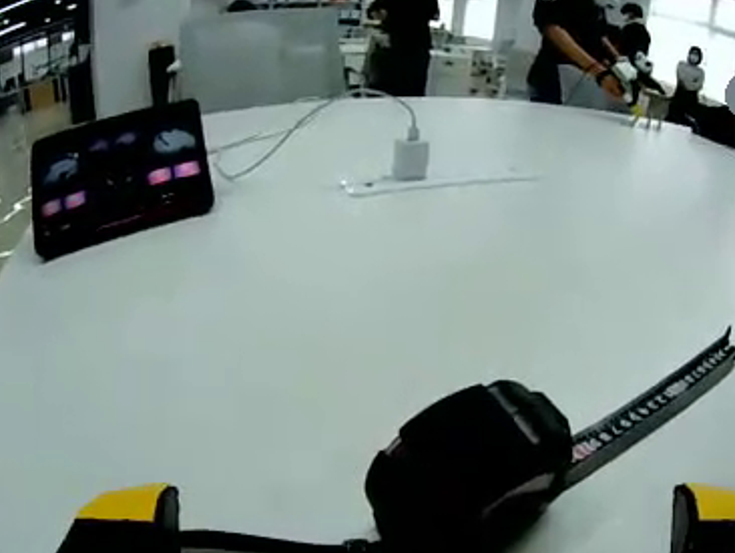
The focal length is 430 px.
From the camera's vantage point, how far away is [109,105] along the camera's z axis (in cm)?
362.0

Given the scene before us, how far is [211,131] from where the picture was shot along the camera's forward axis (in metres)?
0.789

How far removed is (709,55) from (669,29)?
2.422 ft

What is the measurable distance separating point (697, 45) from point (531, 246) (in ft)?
19.512

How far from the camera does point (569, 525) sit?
17.2 centimetres

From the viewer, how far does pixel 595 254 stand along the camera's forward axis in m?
0.407

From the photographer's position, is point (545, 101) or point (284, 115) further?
point (545, 101)

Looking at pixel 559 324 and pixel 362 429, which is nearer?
pixel 362 429

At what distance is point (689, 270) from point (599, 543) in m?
0.372

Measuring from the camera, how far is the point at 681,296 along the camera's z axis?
34.5cm

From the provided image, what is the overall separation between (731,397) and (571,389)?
0.489ft

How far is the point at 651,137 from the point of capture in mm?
1067

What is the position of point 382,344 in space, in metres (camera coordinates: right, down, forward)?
(0.010, 0.047, 0.292)

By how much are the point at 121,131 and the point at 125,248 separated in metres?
0.145

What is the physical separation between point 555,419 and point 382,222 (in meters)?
0.332

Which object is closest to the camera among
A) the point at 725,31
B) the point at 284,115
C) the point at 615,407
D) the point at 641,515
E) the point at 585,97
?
the point at 641,515

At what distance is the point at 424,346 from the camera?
0.291m

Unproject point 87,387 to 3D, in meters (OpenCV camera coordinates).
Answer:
(-0.203, 0.073, 0.247)

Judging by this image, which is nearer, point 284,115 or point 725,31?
point 284,115

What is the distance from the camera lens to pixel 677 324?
1.012 ft

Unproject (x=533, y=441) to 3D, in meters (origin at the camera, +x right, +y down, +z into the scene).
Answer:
(0.054, 0.055, 0.125)

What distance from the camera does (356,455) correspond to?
217 millimetres

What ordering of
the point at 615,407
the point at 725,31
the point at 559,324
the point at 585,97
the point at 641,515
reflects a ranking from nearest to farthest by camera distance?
the point at 641,515, the point at 615,407, the point at 559,324, the point at 585,97, the point at 725,31
